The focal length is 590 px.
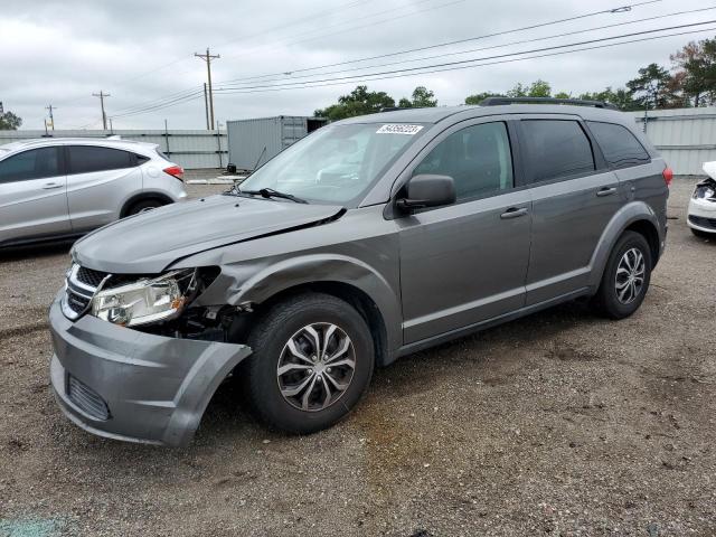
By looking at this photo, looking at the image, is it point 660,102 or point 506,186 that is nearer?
point 506,186

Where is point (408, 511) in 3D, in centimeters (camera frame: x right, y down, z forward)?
(22, 106, 257)

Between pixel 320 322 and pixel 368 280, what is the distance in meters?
0.39

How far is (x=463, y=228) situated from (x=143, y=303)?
1906 mm

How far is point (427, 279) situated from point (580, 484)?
4.45ft

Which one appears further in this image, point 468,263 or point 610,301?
point 610,301

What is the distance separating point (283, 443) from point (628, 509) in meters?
1.66

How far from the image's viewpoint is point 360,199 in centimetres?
336

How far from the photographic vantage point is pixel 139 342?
8.68 feet

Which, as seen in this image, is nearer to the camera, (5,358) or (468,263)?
(468,263)

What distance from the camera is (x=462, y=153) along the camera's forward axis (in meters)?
3.77

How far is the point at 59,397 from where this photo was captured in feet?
9.82

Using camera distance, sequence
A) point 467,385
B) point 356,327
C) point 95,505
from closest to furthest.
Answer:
point 95,505
point 356,327
point 467,385

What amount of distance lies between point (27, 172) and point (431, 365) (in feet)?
21.1

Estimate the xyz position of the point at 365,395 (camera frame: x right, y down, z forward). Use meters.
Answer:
(0.04, 0.78, 3.65)

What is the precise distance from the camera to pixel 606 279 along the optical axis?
15.5 feet

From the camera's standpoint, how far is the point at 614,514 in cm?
254

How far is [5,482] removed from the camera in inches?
111

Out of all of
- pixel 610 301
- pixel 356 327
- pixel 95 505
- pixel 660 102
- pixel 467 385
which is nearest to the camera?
pixel 95 505

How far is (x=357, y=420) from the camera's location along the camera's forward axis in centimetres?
336

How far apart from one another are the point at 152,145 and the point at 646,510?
8375 millimetres

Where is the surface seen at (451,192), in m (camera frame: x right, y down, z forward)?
(0.52, -0.42, 3.30)

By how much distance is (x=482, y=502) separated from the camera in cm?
263
